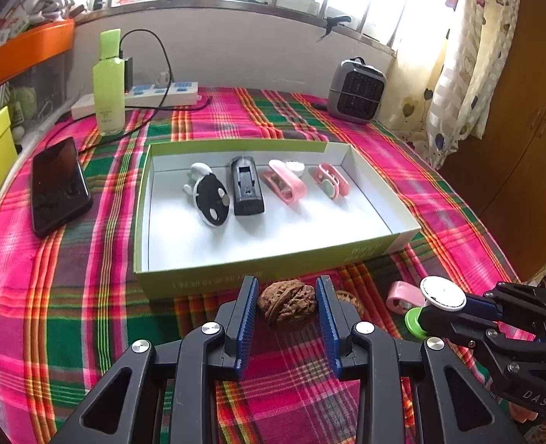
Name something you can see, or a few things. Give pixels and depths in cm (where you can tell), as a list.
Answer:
- black holder (247, 186): 21.0 cm
- black phone (58, 186)
- small grey heater (356, 90): 40.8 cm
- power strip (160, 94): 33.6 cm
- green bottle (109, 82): 21.8 cm
- brown walnut (287, 304): 10.6 cm

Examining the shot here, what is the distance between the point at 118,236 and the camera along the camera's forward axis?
0.17 metres

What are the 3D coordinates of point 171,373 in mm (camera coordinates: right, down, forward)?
(-36, 52, 65)

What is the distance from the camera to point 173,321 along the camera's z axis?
13.7cm

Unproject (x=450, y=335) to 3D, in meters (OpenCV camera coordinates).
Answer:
(0.100, 0.065, 0.095)

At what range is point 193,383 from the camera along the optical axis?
5.4cm

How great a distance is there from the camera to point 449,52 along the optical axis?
15.23 inches

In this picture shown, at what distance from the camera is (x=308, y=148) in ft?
0.89

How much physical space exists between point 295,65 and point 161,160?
1.726 ft

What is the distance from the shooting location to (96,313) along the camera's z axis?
0.12m

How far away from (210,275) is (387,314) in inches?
5.67

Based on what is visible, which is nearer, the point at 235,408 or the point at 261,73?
the point at 235,408

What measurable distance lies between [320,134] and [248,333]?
35.1cm

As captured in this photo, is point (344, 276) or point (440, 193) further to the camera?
point (440, 193)

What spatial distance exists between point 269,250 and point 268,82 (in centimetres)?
55.5

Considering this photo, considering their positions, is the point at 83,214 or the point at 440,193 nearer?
the point at 83,214

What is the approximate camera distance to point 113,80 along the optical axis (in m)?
0.22

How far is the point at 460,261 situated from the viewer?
0.752ft
